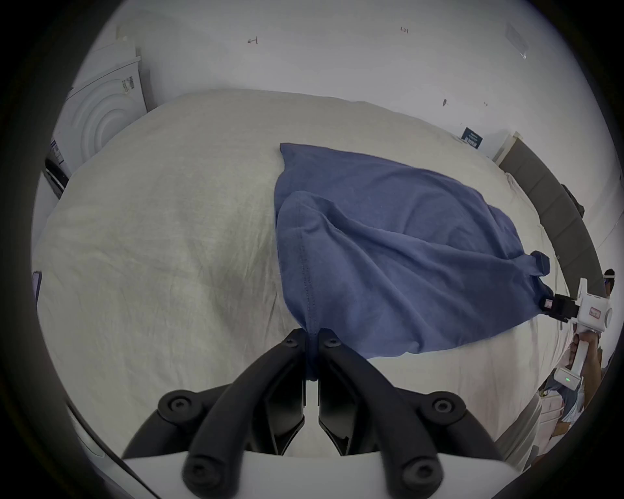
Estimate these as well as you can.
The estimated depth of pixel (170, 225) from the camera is 18.2 cm.
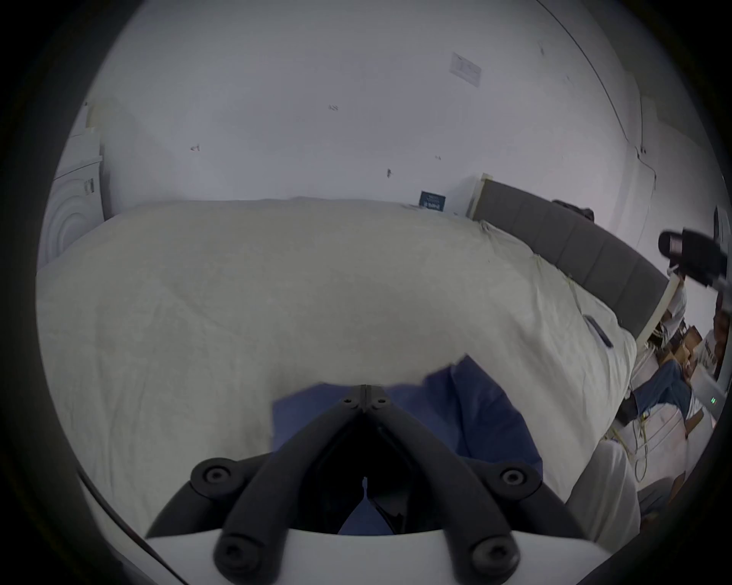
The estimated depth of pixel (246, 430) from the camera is 14.5 cm.
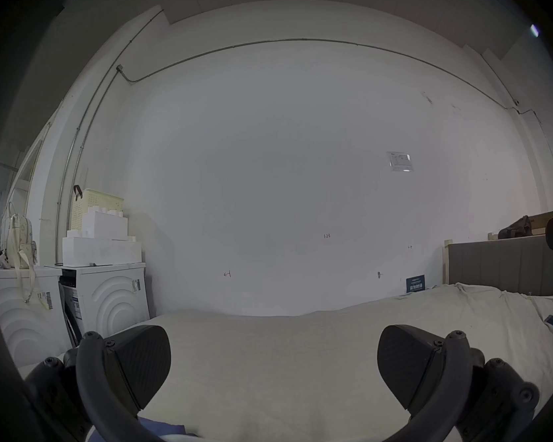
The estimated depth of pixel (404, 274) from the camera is 105.0 cm.
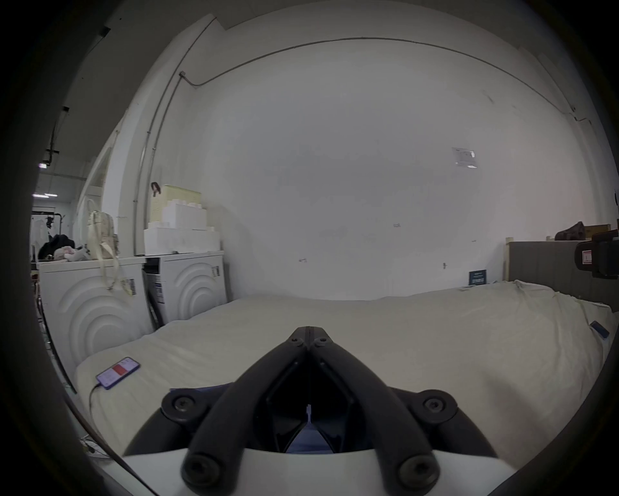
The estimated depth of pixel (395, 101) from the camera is 103.7 cm.
